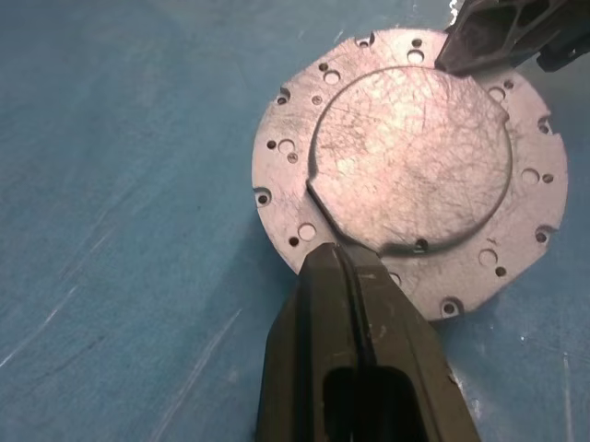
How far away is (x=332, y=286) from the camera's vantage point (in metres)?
0.07

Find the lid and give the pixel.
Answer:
(406, 167)

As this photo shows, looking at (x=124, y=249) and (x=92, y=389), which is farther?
(x=124, y=249)

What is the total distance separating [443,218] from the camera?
10.2 cm

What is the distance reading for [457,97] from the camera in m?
0.11

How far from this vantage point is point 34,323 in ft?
0.41

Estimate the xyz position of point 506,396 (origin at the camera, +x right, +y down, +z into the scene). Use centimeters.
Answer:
(6.3, 5.1, 10.7)

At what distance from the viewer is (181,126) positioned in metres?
0.18

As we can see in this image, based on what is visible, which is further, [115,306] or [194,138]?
[194,138]

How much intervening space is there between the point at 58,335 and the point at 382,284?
11.2 cm

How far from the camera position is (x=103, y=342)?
0.393ft

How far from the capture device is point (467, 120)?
110 millimetres

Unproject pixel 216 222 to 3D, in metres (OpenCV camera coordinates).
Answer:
(-0.032, -0.001, 0.149)

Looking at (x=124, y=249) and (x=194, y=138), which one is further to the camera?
(x=194, y=138)

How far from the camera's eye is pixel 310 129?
118 millimetres

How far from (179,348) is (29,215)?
0.09 m

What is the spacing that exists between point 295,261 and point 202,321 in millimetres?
43

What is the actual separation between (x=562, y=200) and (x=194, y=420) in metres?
0.12
